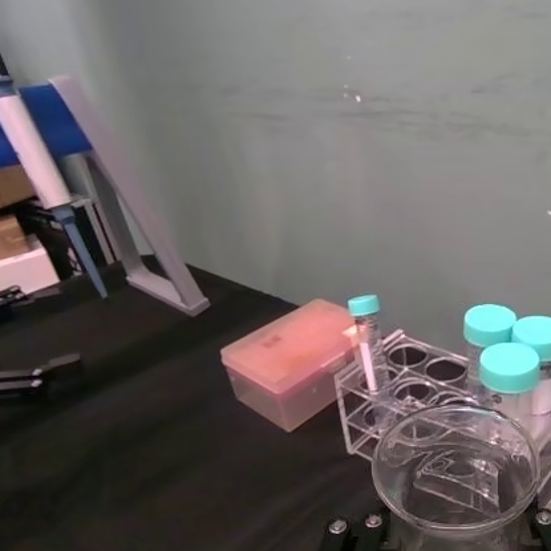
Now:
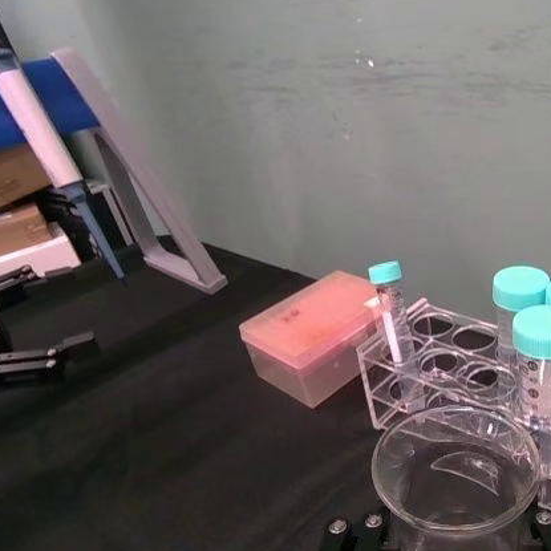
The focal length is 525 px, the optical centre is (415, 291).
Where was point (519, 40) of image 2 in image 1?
[499, 86]
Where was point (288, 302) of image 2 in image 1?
[269, 327]
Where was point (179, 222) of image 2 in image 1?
[164, 243]
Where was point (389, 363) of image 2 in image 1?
[364, 391]
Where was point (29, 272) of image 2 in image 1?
[18, 292]
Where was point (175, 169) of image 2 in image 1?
[160, 188]
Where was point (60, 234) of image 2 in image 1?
[38, 246]
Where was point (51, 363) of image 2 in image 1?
[36, 382]
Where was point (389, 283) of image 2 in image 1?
[367, 315]
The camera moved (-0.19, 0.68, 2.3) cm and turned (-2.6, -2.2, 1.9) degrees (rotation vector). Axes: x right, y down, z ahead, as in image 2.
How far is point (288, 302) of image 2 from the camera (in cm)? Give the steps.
In image 1: (269, 327)
Lens distortion: small
With the camera's turn undone = (269, 327) rotated by (2.6, 2.2, -1.9) degrees = (292, 307)
Disparity in y = 307 − 302 = 5 px, too small to triangulate
Depth by eye ≈ 46.7 cm
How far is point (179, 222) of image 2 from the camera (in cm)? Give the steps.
In image 1: (164, 243)
Lens distortion: small
With the camera's turn undone = (164, 243) rotated by (2.6, 2.2, -1.9) degrees = (185, 228)
Disparity in x = 185 − 179 = 6 px, too small to triangulate
Depth by eye ≈ 58.2 cm
